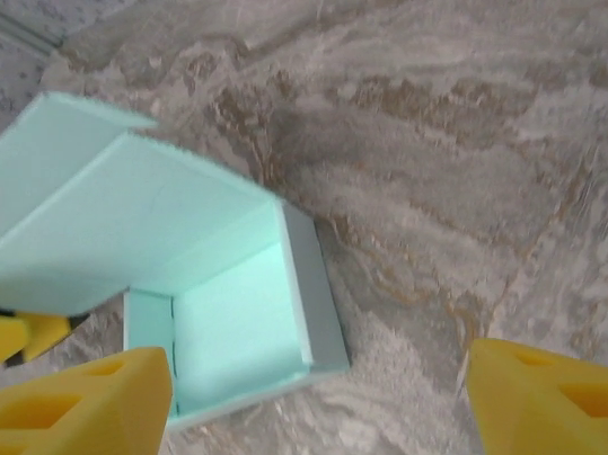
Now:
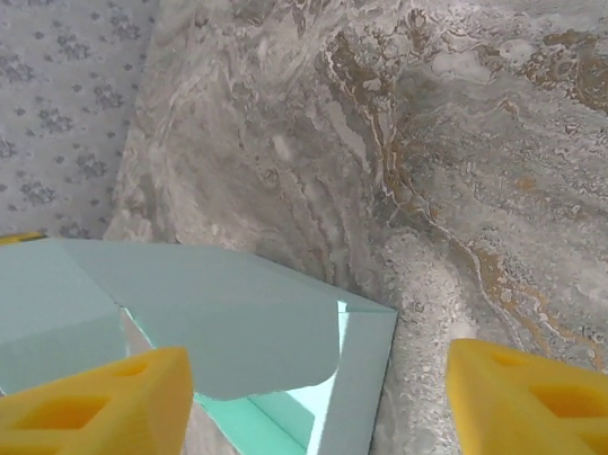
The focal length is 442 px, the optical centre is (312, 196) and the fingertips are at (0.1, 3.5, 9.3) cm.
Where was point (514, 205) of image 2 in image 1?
[354, 181]
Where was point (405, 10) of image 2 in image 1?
[274, 71]
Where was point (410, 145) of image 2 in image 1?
[282, 157]
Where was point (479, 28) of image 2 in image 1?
[324, 78]
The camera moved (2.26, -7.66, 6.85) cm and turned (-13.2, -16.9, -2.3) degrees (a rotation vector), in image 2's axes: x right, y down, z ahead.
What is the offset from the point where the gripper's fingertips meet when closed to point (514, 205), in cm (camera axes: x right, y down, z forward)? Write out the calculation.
In image 1: (354, 181)
Lens distortion: small
With the camera's turn undone = (354, 181) rotated by (13.2, 16.9, 2.3) degrees = (501, 75)
Disparity in y = 75 - 205 = -130 px
Pixels from centre = 75 - 196 = -121 px
Depth = (focal length × move down - pixels from centre × move ahead) / disparity = (442 × (-7.66) - (-121) × 6.85) / (-130) = (-3385.72 - (-828.85)) / (-130) = -2556.87 / (-130) = 19.7 cm
Right of the camera = (x - centre x) × depth / focal length = (514 - 312) × 19.7 / 442 = 9.0 cm
Down from the camera = (y - centre y) × depth / focal length = (205 - 196) × 19.7 / 442 = 0.4 cm
From the fingertips = (right, down, depth) - fingertips = (9.0, 0.4, 19.7) - (0.1, 3.5, 9.3) = (8.9, -3.1, 10.4) cm
Between the fingers? no
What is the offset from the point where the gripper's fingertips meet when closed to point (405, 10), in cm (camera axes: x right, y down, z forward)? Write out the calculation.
In image 1: (274, 71)
Lens distortion: small
With the camera's turn undone = (274, 71) rotated by (13.2, 16.9, 2.3) degrees = (417, -53)
Disparity in y = -53 - 10 = -63 px
Pixels from centre = -53 - 196 = -249 px
Depth = (focal length × move down - pixels from centre × move ahead) / disparity = (442 × (-7.66) - (-249) × 6.85) / (-63) = (-3385.72 - (-1705.65)) / (-63) = -1680.07 / (-63) = 26.7 cm
Right of the camera = (x - centre x) × depth / focal length = (405 - 312) × 26.7 / 442 = 5.6 cm
Down from the camera = (y - centre y) × depth / focal length = (10 - 196) × 26.7 / 442 = -11.2 cm
From the fingertips = (right, down, depth) - fingertips = (5.6, -11.2, 26.7) - (0.1, 3.5, 9.3) = (5.5, -14.7, 17.4) cm
Between the fingers? no
